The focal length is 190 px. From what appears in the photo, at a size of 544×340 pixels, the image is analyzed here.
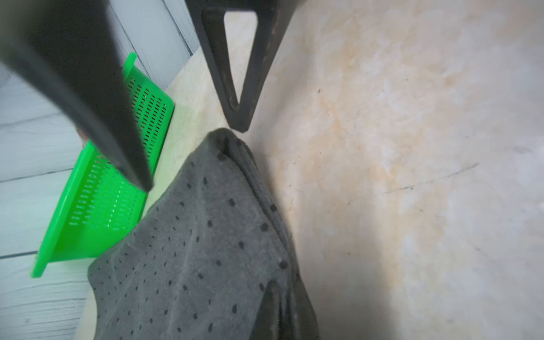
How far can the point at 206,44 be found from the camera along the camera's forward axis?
10.1 cm

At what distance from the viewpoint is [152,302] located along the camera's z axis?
0.607ft

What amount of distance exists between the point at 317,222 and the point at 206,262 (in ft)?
0.28

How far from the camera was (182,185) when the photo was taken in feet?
0.56

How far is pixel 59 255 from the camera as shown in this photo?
247 mm

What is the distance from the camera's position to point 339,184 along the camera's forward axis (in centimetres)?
11.1

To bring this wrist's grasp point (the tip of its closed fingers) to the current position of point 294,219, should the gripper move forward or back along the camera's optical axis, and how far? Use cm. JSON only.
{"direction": "forward", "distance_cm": 2.7}

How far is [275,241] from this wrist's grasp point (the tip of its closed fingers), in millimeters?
21

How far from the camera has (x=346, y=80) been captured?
0.431 feet

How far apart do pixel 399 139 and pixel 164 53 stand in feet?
2.06

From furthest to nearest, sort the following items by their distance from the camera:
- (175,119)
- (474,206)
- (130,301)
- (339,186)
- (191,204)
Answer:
1. (175,119)
2. (130,301)
3. (191,204)
4. (339,186)
5. (474,206)

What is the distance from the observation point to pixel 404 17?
119 millimetres

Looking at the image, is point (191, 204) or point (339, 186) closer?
point (339, 186)

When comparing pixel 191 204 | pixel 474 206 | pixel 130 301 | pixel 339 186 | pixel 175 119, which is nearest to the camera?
pixel 474 206

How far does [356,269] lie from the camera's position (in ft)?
0.30

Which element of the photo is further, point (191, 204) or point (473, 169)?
point (191, 204)

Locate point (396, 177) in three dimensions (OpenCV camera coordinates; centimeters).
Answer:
(5.9, 0.0, 9.4)

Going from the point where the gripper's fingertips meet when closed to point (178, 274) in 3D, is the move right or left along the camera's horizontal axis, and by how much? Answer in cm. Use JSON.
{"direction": "left", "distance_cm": 8.7}

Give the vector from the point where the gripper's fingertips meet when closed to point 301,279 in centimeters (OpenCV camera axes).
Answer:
(1.4, 0.3, 1.2)

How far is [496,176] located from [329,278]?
7.9cm

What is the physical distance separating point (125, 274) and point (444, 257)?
1.036ft

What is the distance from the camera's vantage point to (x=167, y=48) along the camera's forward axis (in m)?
0.51

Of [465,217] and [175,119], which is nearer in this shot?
[465,217]

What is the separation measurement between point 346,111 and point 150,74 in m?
0.65

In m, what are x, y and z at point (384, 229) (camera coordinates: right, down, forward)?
(0.051, 0.023, 0.090)

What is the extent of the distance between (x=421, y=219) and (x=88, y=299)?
60.3 centimetres

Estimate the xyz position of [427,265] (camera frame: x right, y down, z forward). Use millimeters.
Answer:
(61, 33, 77)
